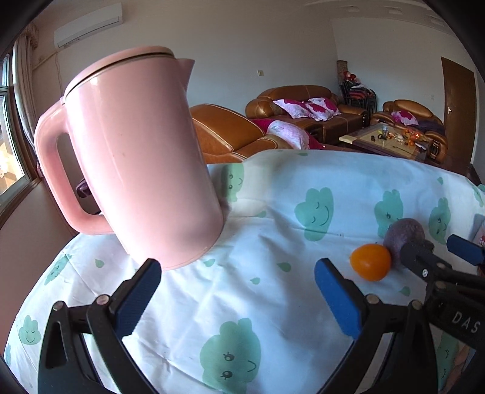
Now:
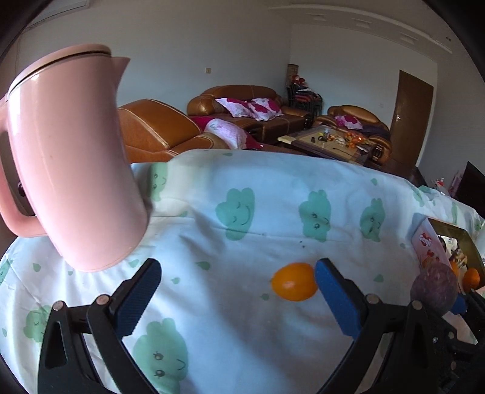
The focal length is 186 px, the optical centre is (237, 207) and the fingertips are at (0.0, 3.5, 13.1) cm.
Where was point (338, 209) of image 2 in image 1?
[409, 210]
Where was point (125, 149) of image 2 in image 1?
[201, 149]
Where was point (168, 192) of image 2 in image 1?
[245, 193]
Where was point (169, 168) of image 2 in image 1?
[245, 168]
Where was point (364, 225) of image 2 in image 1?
[432, 227]
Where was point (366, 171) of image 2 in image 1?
[432, 170]
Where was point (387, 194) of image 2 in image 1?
[452, 193]
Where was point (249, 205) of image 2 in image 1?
[328, 205]
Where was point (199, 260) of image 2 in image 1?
[279, 261]
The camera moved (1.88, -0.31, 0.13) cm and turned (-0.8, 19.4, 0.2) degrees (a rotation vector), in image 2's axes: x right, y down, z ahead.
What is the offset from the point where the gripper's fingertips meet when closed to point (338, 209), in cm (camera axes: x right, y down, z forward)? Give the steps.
Same point in image 1: (409, 210)
Lens distortion: too large to triangulate
Estimated depth ≈ 21.1 cm
Right of the camera ≈ 12.9 cm
Down from the camera ≈ 0.3 cm
From the fingertips = (right, down, depth) - fingertips = (12.9, 0.3, 21.1) - (0.0, 3.5, 13.1) = (12.9, -3.2, 8.0) cm
Between the fingers? no
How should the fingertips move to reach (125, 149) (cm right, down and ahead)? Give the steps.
Same point in image 1: (201, 149)
Lens distortion: too large to triangulate
Estimated depth ≈ 17.1 cm
Right of the camera ≈ -12.4 cm
Down from the camera ≈ -6.4 cm
From the fingertips = (right, down, depth) - fingertips = (-12.4, -6.4, 17.1) - (0.0, 3.5, 13.1) = (-12.4, -9.9, 4.0) cm
Between the fingers? no
